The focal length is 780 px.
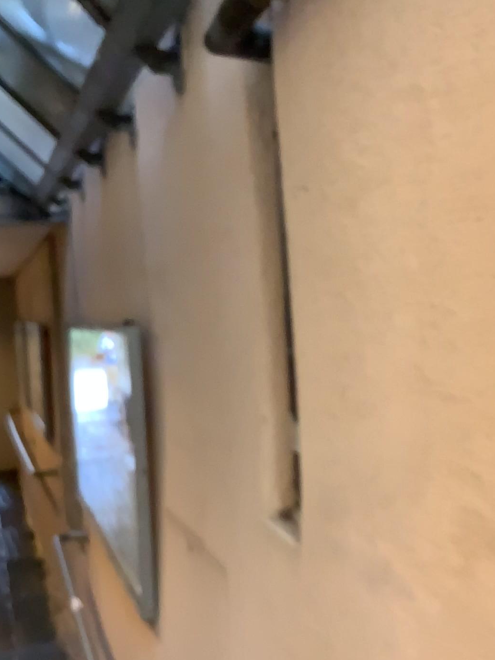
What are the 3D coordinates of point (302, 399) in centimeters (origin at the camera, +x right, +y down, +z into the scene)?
(9, 11, 126)

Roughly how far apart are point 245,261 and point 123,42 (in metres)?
0.67

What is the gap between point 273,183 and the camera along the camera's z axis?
4.69 feet

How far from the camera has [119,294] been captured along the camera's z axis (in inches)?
111

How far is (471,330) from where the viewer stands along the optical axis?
78 centimetres

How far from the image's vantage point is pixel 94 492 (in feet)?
10.7

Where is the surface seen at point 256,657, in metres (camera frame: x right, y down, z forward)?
(0.02, 0.65, 1.52)

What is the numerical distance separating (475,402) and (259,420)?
2.41 feet

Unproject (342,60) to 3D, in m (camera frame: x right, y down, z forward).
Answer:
(0.13, -0.35, 1.02)

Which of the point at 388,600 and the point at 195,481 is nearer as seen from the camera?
the point at 388,600

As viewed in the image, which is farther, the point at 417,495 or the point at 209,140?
the point at 209,140

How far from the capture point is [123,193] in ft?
8.72

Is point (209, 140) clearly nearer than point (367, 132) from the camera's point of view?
No

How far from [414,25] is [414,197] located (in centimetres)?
19

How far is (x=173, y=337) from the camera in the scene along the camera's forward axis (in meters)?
2.13

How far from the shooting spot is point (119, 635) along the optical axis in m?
3.04

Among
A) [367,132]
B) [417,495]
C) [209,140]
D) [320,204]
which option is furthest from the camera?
[209,140]

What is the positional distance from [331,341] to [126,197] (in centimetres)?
164

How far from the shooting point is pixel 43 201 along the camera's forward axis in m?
4.23

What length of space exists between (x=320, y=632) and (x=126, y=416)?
145 cm

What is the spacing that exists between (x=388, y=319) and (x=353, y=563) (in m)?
0.36

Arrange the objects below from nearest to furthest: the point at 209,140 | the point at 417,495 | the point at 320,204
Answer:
the point at 417,495 → the point at 320,204 → the point at 209,140

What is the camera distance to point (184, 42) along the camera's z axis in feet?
5.65
